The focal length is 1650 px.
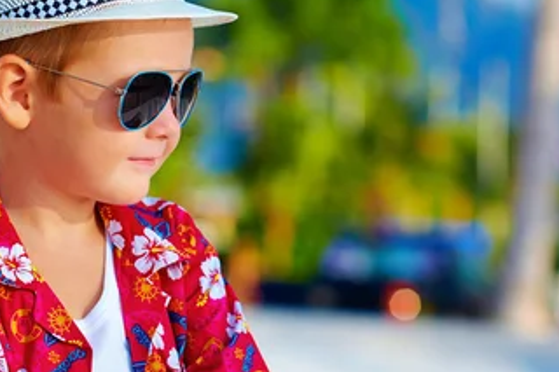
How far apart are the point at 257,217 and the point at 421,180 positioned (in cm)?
803

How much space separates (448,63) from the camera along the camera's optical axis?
62309 millimetres

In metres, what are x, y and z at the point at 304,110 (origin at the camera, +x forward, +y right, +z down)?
(37.54, 0.58, -1.71)

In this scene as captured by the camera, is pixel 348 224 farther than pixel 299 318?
Yes

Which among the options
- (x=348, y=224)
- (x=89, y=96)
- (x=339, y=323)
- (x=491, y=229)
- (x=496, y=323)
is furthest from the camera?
(x=491, y=229)

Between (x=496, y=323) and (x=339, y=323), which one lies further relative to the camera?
(x=496, y=323)

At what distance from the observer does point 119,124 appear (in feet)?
5.44

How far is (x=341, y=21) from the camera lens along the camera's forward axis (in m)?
40.0

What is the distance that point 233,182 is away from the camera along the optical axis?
37941 mm

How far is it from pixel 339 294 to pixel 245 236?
14.4 m

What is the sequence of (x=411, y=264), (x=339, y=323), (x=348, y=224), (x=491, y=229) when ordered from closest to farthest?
(x=339, y=323)
(x=411, y=264)
(x=348, y=224)
(x=491, y=229)

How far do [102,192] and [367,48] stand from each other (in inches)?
1529

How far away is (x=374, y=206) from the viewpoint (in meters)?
41.8

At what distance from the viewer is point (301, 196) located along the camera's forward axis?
37382 mm

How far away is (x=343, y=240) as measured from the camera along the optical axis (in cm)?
2623

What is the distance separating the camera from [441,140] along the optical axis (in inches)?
1734

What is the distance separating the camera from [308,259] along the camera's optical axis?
36.0 m

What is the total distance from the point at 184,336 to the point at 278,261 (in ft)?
112

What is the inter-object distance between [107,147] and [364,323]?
490 inches

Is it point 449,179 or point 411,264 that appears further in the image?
point 449,179

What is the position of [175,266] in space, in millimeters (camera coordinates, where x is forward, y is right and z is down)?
(1737, -109, 84)

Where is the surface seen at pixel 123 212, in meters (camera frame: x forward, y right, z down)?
(1.76, -0.17, 0.03)

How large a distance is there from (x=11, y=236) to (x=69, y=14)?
23cm
